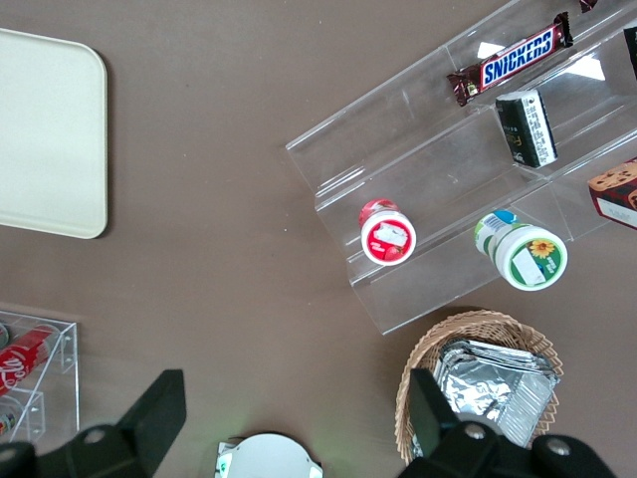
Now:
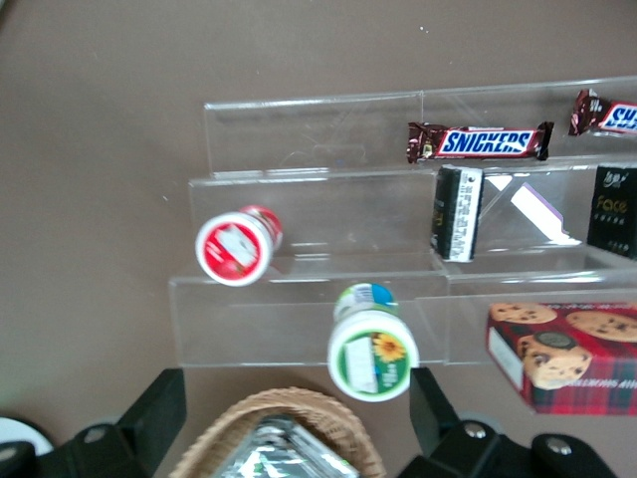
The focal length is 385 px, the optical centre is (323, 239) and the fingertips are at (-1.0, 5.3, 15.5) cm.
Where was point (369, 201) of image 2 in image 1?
[452, 153]
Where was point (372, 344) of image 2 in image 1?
[530, 250]
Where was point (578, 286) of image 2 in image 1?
out of view
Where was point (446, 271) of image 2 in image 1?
[541, 175]
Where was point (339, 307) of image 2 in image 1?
[480, 239]
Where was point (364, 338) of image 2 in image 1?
[523, 249]
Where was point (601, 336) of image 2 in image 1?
out of view
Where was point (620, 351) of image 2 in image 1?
out of view
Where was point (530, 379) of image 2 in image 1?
out of view
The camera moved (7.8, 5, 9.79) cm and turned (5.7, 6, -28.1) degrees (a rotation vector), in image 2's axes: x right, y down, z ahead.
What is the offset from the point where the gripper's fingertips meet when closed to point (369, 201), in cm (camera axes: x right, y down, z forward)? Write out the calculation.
In image 1: (452, 153)
Lens distortion: small
Without the rotation = (452, 153) rotated by (-5.7, -6, 28.1) degrees = (424, 251)
Disparity in x = 424 − 369 = 55 px
Pixels from centre = 424 − 323 = 101 px
Depth = (focal length × move right − pixels from centre × move ahead) ÷ disparity = (385 × 7.8 − 101 × 9.79) ÷ 55 = (3003 − 988.79) ÷ 55 = 2014.21 ÷ 55 = 36.6 cm
Right of the camera = (x − centre x) × depth ÷ focal length = (369 − 323) × 36.6 ÷ 385 = 4.4 cm
Down from the camera = (y − centre y) × depth ÷ focal length = (201 − 239) × 36.6 ÷ 385 = -3.6 cm
Offset = (right, down, depth) − fingertips = (4.4, -3.6, 36.6) − (-1.0, 5.3, 15.5) = (5.4, -8.9, 21.1) cm
If I closed now, would that point be between the fingertips? no
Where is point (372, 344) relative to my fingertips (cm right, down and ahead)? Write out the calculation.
In image 1: (530, 250)
Lens distortion: small
Without the rotation = (530, 250) rotated by (-5.7, -6, 28.1) degrees = (448, 370)
Disparity in x = 448 − 372 = 76 px
Pixels from centre = 448 − 323 = 125 px
Depth = (focal length × move right − pixels from centre × move ahead) ÷ disparity = (385 × 7.8 − 125 × 9.79) ÷ 76 = (3003 − 1223.75) ÷ 76 = 1779.25 ÷ 76 = 23.4 cm
Right of the camera = (x − centre x) × depth ÷ focal length = (372 − 323) × 23.4 ÷ 385 = 3.0 cm
Down from the camera = (y − centre y) × depth ÷ focal length = (344 − 239) × 23.4 ÷ 385 = 6.4 cm
Offset = (right, down, depth) − fingertips = (3.0, 6.4, 23.4) − (-1.0, 5.3, 15.5) = (4.0, 1.1, 7.9) cm
If I closed now, would that point be between the fingertips? no
